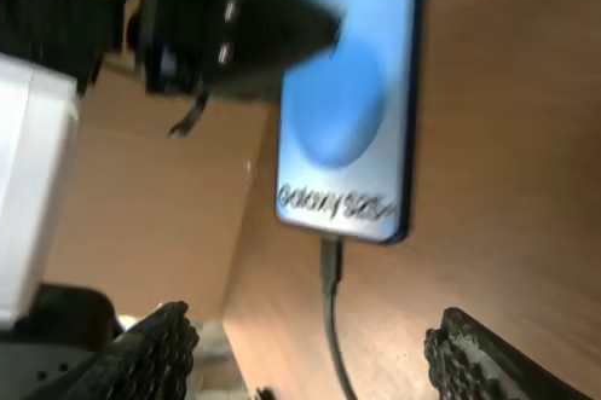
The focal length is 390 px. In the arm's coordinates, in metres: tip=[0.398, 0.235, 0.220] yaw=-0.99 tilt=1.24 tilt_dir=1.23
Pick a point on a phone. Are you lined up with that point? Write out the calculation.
Phone: pixel (344, 99)
Where the gripper would land if lowered straight down: right of the image
Gap right in the image ≈ -0.022 m
Gap up in the image ≈ 0.089 m
Image right, in the arm's axes = (cos(yaw), sin(yaw)) = (cos(-0.99), sin(-0.99)) = (0.549, -0.836)
Image up, in the arm's axes = (-sin(yaw), cos(yaw)) = (0.836, 0.549)
Move = gap right · image right + gap up · image up = -0.022 · (0.549, -0.836) + 0.089 · (0.836, 0.549) = (0.062, 0.067) m
Target = tip + move = (0.398, 0.235) + (0.062, 0.067) = (0.460, 0.302) m
Distance to move = √(0.062² + 0.067²) = 0.091 m
Lined up (within 0.02 m)? 0.091 ≥ 0.02, so no
